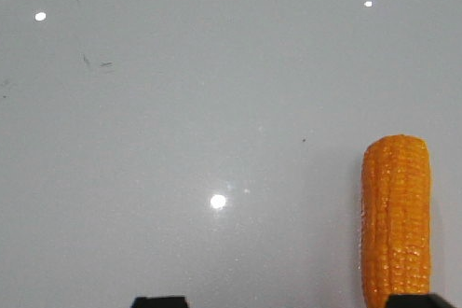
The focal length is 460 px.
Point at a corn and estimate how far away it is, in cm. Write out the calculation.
Location: (397, 228)
Endpoints: (360, 233), (430, 233)
Size in the image = 430 - 360 = 70 px
Physical size ≈ 4.1 cm
Depth = focal length × physical size / size in the image = 460 × 4.1 / 70 = 26.9 cm
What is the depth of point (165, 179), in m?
0.352
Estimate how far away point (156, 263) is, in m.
0.317
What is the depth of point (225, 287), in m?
0.305
